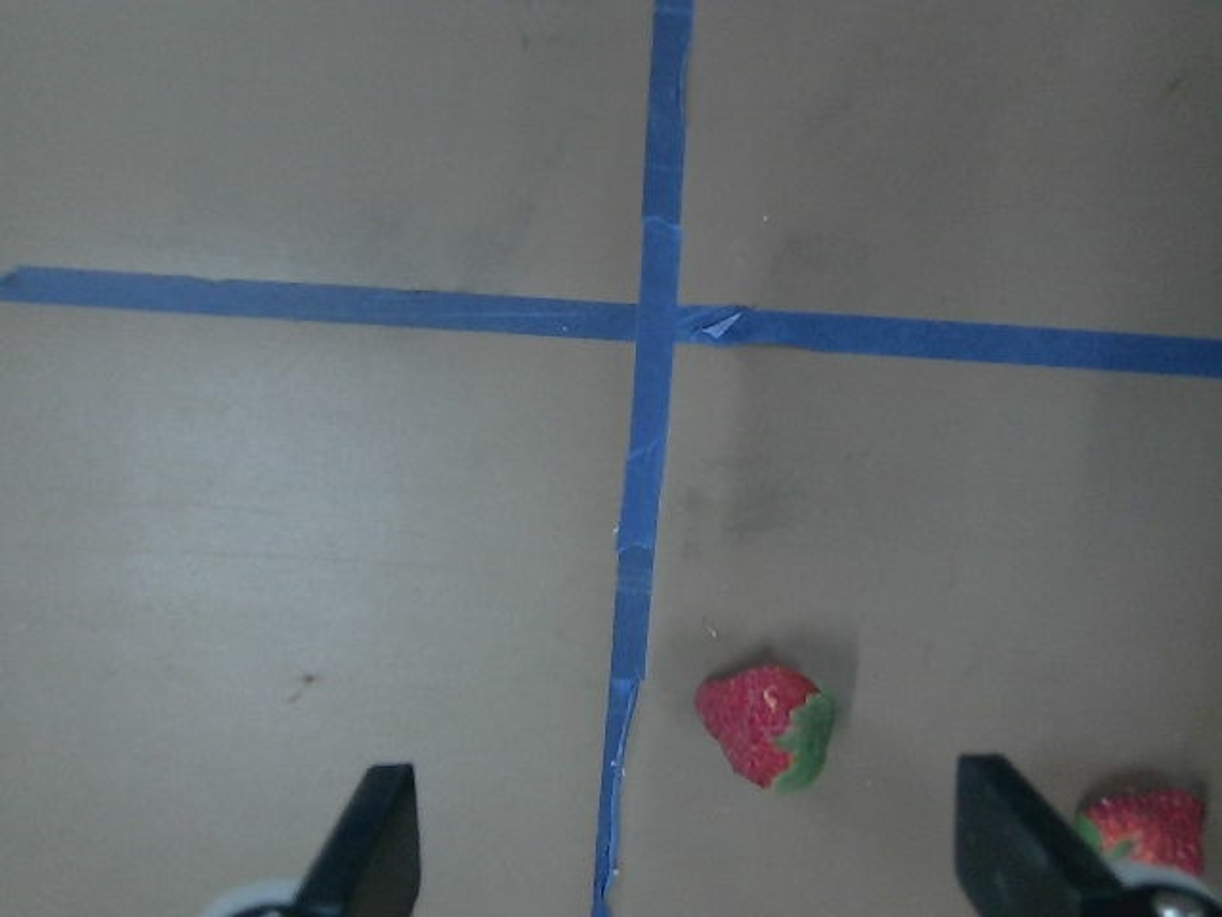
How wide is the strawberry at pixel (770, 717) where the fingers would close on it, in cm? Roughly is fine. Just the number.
3

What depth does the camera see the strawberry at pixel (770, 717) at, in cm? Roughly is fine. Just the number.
23

